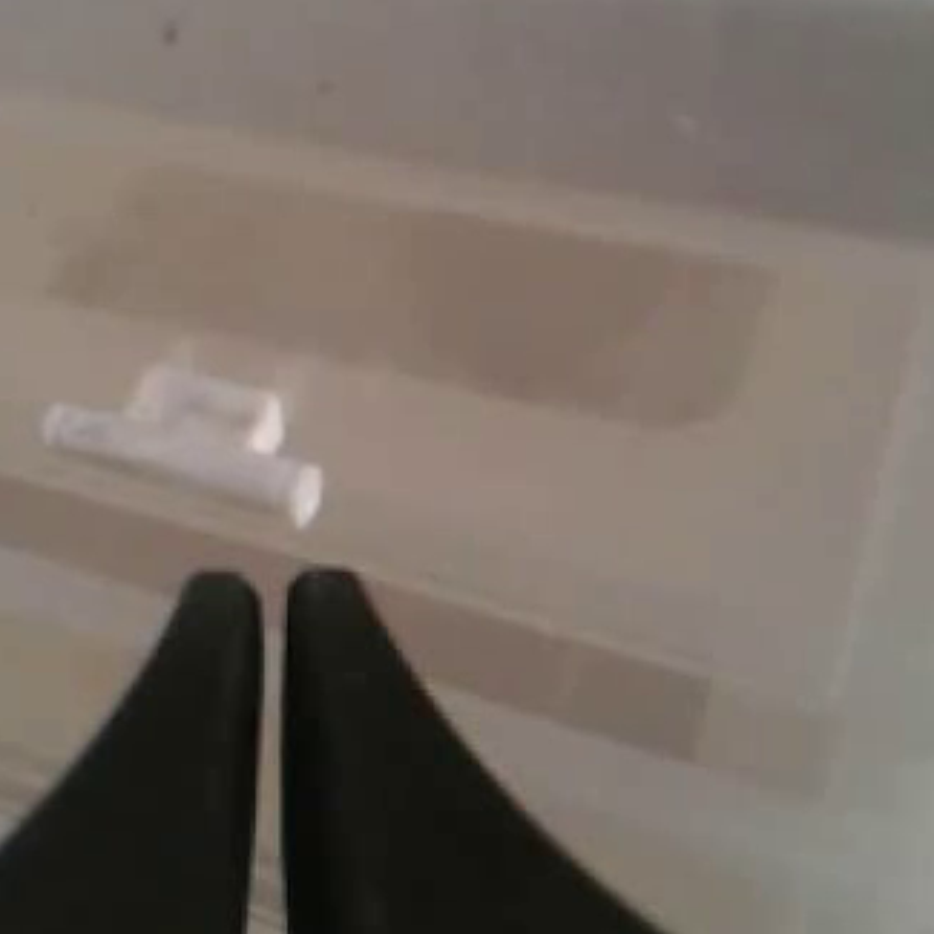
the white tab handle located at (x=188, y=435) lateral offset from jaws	left: 0.010 m
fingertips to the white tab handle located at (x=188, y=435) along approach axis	0.026 m
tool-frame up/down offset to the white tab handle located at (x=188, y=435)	up: 0.009 m
